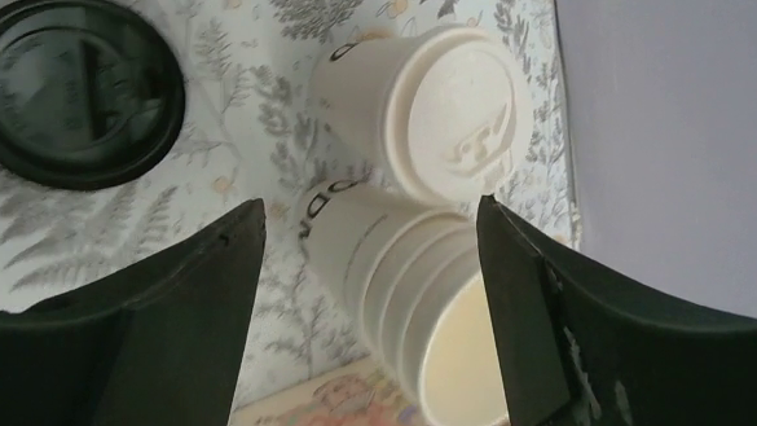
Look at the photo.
If the hand keeps moving straight where it points, how far until the fingertips are level with the cup near <434, 106>?
(1) 3.8 cm
(2) 15.9 cm
(3) 7.8 cm
(3)
Would the gripper have to move left or right to meet the black lid?
(1) left
(2) right
(1)
State whether the cup near <434, 106> appears left or right of the gripper.
(1) right
(2) left
(1)
